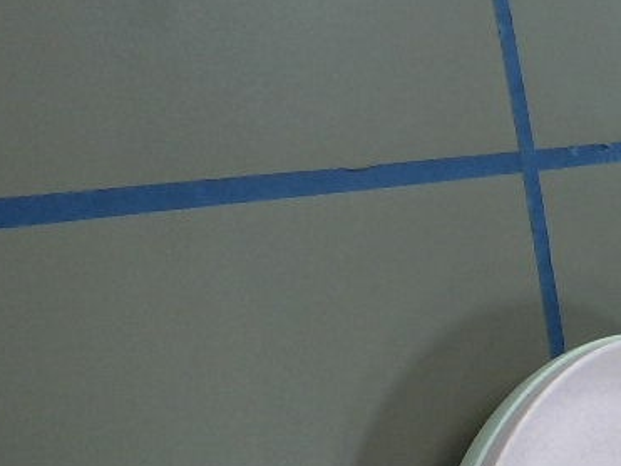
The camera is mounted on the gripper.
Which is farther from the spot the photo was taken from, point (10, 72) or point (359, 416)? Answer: Point (359, 416).
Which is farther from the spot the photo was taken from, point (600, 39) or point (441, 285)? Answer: Point (600, 39).
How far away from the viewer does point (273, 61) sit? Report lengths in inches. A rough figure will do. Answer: 12 inches.
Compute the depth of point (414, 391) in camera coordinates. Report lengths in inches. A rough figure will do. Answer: 13 inches.
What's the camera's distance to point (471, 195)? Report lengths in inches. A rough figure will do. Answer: 14 inches.
